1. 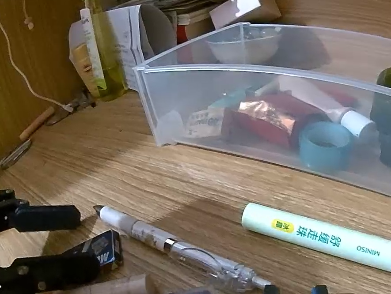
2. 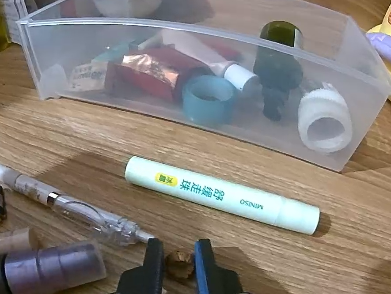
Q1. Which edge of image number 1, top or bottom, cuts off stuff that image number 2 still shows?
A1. bottom

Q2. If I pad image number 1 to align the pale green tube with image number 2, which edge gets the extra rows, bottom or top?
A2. bottom

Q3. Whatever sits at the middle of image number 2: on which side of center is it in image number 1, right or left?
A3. right

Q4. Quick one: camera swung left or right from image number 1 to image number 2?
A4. right

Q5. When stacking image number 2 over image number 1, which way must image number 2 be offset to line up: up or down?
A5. down

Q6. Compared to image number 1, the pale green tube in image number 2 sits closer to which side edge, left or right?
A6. left

